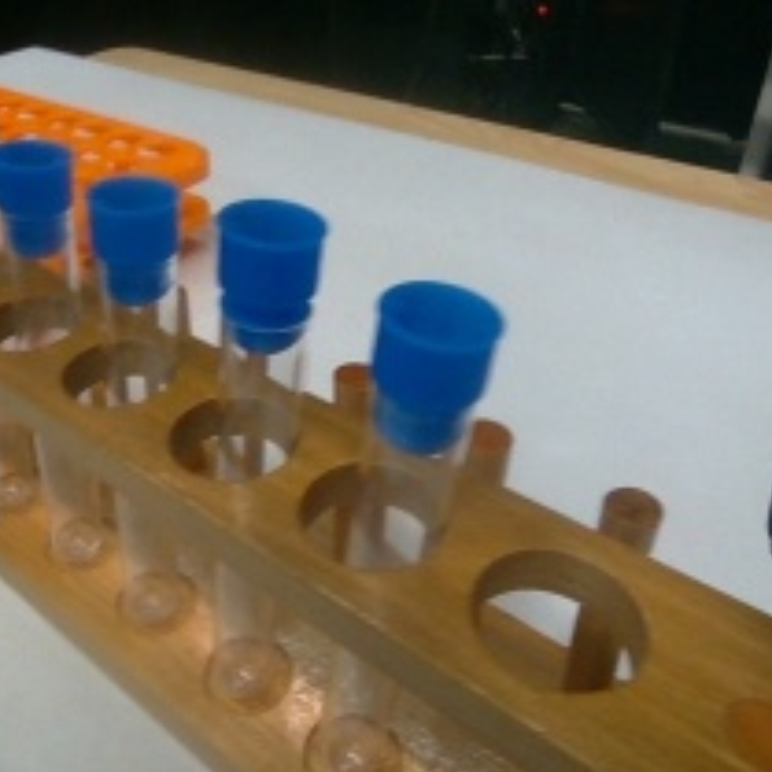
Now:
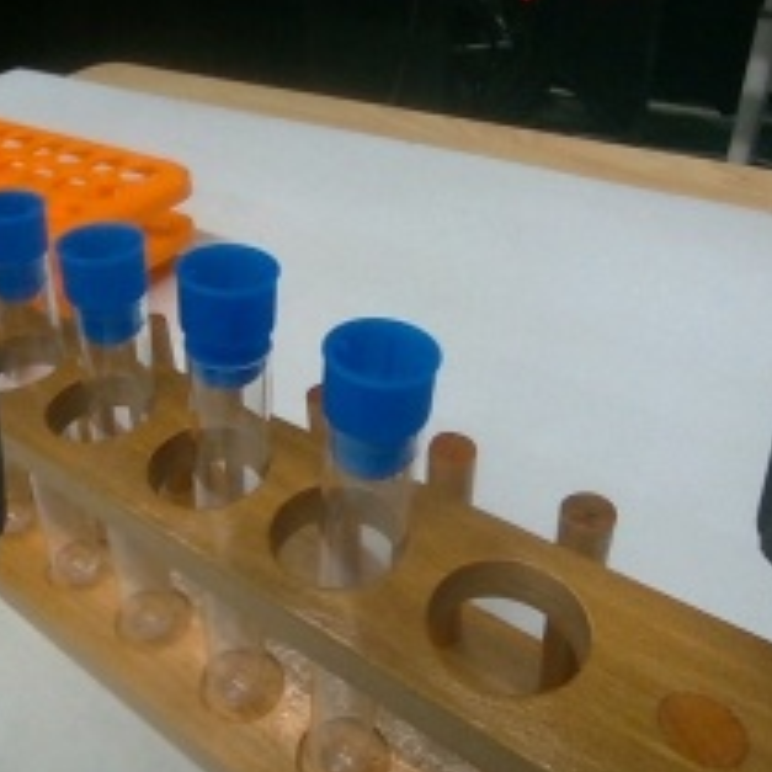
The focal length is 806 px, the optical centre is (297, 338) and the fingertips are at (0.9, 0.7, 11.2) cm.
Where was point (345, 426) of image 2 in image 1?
[397, 393]
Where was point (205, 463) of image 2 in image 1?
[227, 436]
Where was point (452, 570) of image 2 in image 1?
[496, 558]
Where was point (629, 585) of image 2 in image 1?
[689, 583]
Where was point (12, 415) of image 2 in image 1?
[26, 379]
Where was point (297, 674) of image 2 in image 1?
[305, 667]
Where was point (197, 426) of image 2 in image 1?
[224, 396]
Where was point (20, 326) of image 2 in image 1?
[36, 288]
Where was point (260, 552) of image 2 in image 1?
[288, 528]
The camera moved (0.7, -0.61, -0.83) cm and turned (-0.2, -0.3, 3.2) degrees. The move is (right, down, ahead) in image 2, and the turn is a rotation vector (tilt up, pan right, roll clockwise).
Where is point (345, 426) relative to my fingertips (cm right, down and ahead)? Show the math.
Same point in image 1: (397, 393)
Lens distortion: small
With the camera's turn undone = (397, 393) rotated by (0.2, 0.3, -3.2) degrees = (404, 384)
Disparity in x = 404 - 345 = 59 px
Pixels from centre = 404 - 297 = 107 px
Depth = (focal length × move right - pixels from centre × move ahead) / disparity = (806 × 0.7 - 107 × (-0.83)) / 59 = (564.2 - (-88.81)) / 59 = 653.01 / 59 = 11.1 cm
Right of the camera = (x - centre x) × depth / focal length = (345 - 297) × 11.1 / 806 = 0.7 cm
Down from the camera = (y - centre y) × depth / focal length = (426 - 338) × 11.1 / 806 = 1.2 cm
From the fingertips = (right, down, depth) - fingertips = (0.7, 1.2, 11.1) - (0.9, 0.7, 11.2) = (-0.2, 0.5, -0.1) cm
Between the fingers? yes
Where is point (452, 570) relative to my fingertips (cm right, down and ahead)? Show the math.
Same point in image 1: (496, 558)
Lens distortion: small
With the camera's turn undone = (496, 558) rotated by (0.2, 0.3, -3.2) degrees = (512, 544)
Disparity in x = 512 - 452 = 60 px
Pixels from centre = 512 - 297 = 215 px
Depth = (focal length × move right - pixels from centre × move ahead) / disparity = (806 × 0.7 - 215 × (-0.83)) / 60 = (564.2 - (-178.45)) / 60 = 742.65 / 60 = 12.4 cm
Right of the camera = (x - centre x) × depth / focal length = (452 - 297) × 12.4 / 806 = 2.4 cm
Down from the camera = (y - centre y) × depth / focal length = (570 - 338) × 12.4 / 806 = 3.6 cm
From the fingertips = (right, down, depth) - fingertips = (2.4, 3.6, 12.4) - (0.9, 0.7, 11.2) = (1.5, 2.9, 1.2) cm
Between the fingers? no
